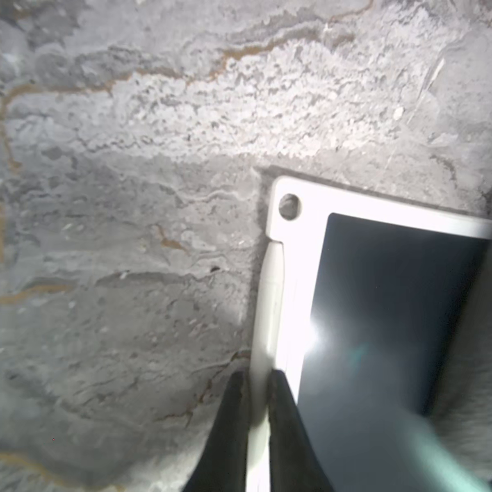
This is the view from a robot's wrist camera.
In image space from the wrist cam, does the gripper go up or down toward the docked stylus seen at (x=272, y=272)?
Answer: up
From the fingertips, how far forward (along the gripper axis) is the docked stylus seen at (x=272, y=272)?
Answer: 0.007 m
